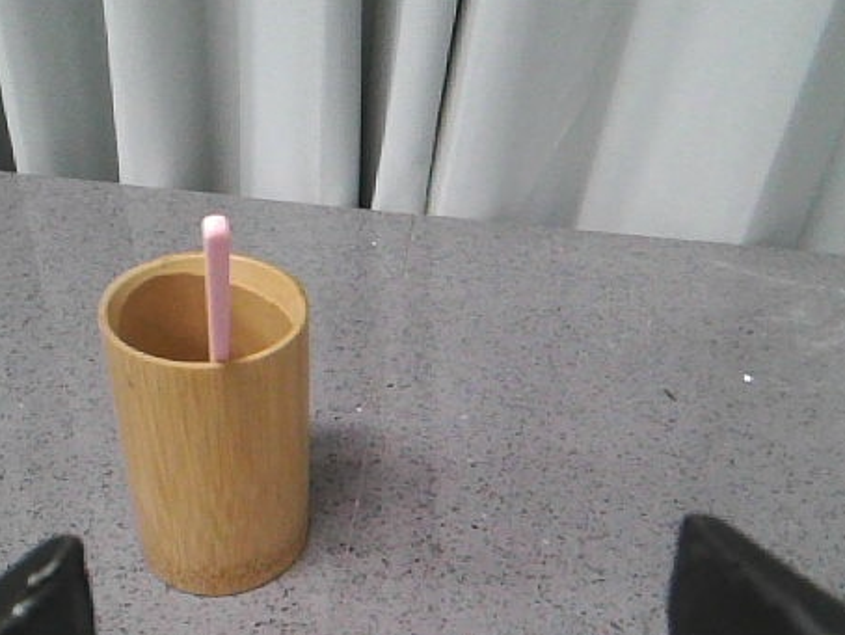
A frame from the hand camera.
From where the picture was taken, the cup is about 344 mm away.
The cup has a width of 74 mm.
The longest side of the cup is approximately 144 mm.
